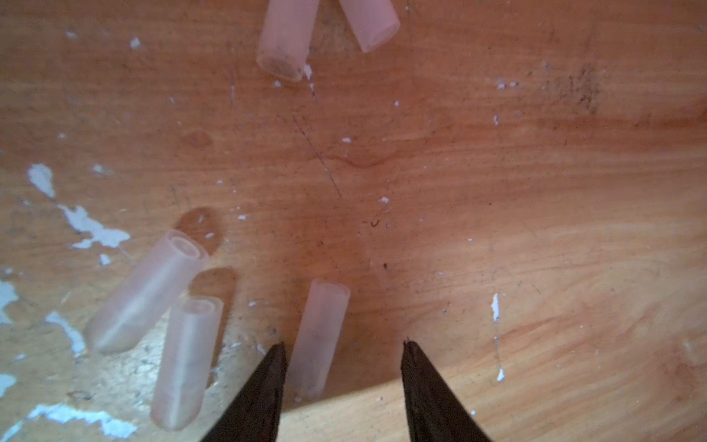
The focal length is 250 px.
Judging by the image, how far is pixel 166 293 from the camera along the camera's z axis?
0.256 ft

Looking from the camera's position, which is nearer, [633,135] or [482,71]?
[482,71]

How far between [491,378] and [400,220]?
0.09 meters

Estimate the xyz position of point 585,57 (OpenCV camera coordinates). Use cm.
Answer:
(11.5, -7.0, 11.8)

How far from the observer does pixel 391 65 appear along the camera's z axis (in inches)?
3.87

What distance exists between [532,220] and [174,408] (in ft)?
0.52

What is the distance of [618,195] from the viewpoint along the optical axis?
12.9cm

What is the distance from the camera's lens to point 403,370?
95 millimetres

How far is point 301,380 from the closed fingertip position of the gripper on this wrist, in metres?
0.02

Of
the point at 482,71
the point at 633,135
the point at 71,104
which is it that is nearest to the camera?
the point at 71,104

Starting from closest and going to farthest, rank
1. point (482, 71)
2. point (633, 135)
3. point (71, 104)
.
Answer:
point (71, 104) < point (482, 71) < point (633, 135)

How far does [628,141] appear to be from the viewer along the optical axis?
12.8 centimetres

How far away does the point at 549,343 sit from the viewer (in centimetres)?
12.7

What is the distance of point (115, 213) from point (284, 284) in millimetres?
60

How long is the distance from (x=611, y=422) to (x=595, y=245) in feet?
0.33

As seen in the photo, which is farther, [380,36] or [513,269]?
[513,269]

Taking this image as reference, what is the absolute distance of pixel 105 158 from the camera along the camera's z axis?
0.08 meters

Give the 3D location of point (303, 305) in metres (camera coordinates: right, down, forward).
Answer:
(-0.016, 0.034, 0.098)

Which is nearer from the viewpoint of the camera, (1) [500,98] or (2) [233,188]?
(2) [233,188]

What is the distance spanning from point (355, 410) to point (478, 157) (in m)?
0.12

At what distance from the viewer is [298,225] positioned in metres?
0.10

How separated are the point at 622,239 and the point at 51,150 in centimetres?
24.9

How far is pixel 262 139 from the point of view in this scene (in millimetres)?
91

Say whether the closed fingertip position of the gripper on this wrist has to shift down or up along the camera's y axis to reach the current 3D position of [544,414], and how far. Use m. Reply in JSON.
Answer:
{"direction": "down", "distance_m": 0.049}

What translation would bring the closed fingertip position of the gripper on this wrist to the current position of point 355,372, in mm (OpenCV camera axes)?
(5, 13, 11)

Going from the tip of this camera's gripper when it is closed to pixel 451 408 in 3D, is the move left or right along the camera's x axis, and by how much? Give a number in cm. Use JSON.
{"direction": "right", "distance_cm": 2.8}

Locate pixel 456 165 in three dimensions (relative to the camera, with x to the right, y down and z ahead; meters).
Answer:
(0.048, -0.020, 0.108)
